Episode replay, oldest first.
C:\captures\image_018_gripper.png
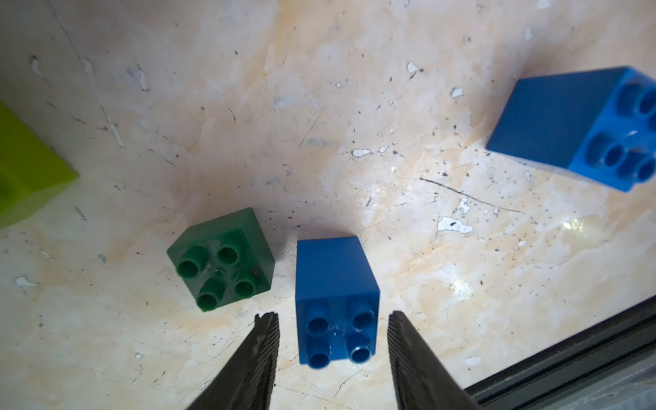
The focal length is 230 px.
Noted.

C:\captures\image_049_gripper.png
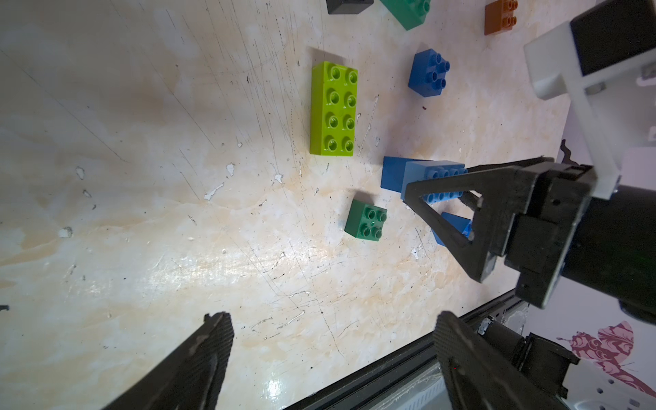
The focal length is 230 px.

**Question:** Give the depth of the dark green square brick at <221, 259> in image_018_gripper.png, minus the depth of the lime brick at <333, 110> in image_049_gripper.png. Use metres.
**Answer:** -0.084 m

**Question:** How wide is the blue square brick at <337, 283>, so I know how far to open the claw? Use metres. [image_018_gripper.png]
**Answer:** 0.031 m

